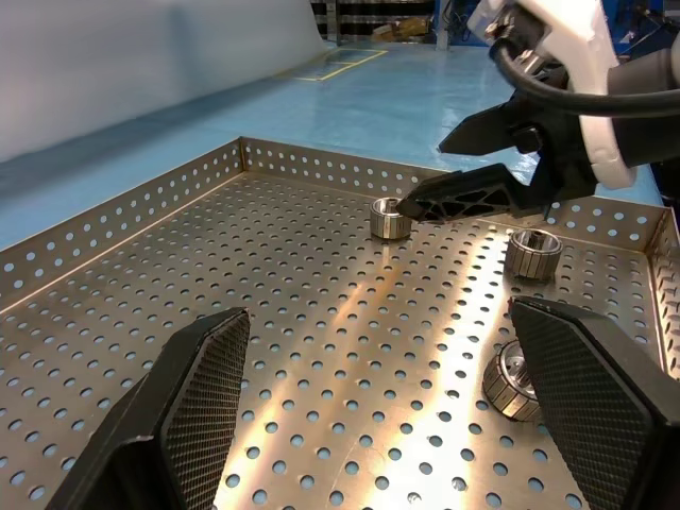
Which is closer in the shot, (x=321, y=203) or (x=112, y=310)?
(x=112, y=310)

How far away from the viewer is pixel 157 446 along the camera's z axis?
0.060m

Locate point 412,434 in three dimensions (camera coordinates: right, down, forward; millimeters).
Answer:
(35, 85, 203)

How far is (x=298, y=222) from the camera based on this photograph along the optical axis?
371 millimetres

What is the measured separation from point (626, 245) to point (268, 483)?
1.016ft

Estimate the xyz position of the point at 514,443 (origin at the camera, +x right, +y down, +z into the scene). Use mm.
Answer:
(83, 88, 198)

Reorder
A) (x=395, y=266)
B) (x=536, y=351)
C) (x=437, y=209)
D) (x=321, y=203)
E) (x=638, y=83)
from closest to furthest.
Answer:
1. (x=536, y=351)
2. (x=638, y=83)
3. (x=437, y=209)
4. (x=395, y=266)
5. (x=321, y=203)

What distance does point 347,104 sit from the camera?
679mm

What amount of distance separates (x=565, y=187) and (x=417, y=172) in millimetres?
181

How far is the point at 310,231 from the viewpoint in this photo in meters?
0.359

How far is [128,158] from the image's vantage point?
521mm

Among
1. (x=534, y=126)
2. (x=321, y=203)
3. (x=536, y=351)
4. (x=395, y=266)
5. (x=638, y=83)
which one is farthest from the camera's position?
(x=321, y=203)

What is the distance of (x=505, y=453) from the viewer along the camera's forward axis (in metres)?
0.194

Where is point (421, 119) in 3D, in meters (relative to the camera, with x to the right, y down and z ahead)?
(0.118, -0.201, 0.602)

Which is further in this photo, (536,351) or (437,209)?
(437,209)

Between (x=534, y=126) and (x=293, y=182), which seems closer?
(x=534, y=126)

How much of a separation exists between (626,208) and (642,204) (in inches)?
0.40

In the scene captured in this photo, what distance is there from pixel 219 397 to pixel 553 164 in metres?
0.192

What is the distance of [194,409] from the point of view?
0.234 ft

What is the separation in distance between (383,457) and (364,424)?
0.061ft

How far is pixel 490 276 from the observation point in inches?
11.85

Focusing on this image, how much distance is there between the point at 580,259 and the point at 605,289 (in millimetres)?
36

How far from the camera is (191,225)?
37.0cm
